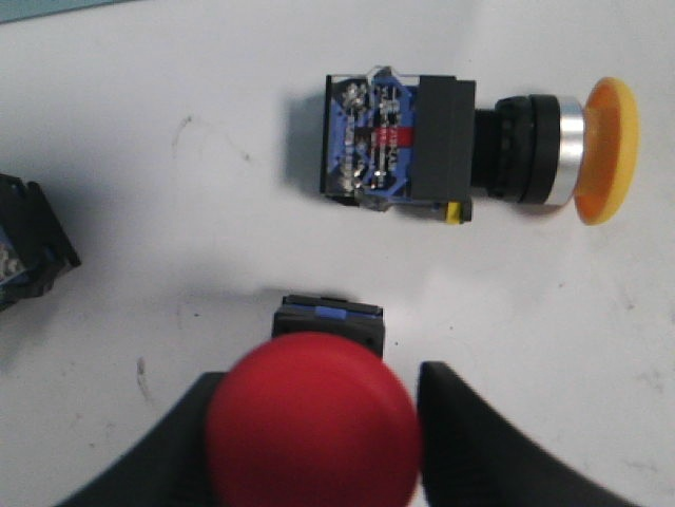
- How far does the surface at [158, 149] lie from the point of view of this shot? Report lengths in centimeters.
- It's about 18.0 cm away.
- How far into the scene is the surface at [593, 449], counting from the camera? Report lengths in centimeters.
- The surface at [593, 449] sits about 17.1 cm away.
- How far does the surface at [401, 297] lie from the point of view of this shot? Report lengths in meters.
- I'd say 0.175 m.
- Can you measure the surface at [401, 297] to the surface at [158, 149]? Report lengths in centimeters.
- Approximately 9.8 cm.
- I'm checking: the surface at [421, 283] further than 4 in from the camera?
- yes
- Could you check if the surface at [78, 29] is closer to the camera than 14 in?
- yes
